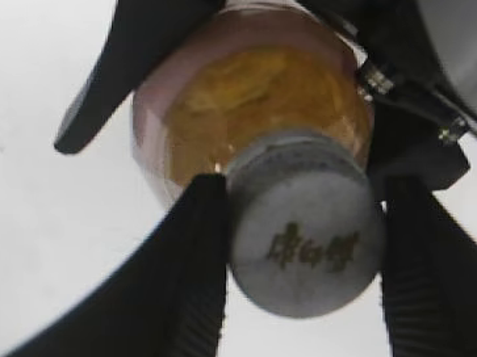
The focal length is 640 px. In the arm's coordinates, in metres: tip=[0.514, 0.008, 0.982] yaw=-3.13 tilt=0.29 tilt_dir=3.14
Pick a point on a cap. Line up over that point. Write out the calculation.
Cap: pixel (305, 240)
Going straight down, the gripper lands at: (308, 226)
Offset right in the picture ≈ -0.002 m
Offset up in the picture ≈ 0.001 m
Picture right, in the arm's axes = (cos(yaw), sin(yaw)) = (cos(-3.13), sin(-3.13)) = (-1.000, -0.012)
Picture up, in the arm's axes = (-sin(yaw), cos(yaw)) = (0.012, -1.000)
Move = offset right * picture right + offset up * picture up = -0.002 * (-1.000, -0.012) + 0.001 * (0.012, -1.000) = (0.002, -0.001) m
Target = tip + move = (0.514, 0.008) + (0.002, -0.001) = (0.516, 0.007) m
Distance to move = sqrt(0.002^2 + (-0.001)^2) = 0.002 m
Lined up before moving (within 0.02 m)? 0.002 < 0.02, so yes
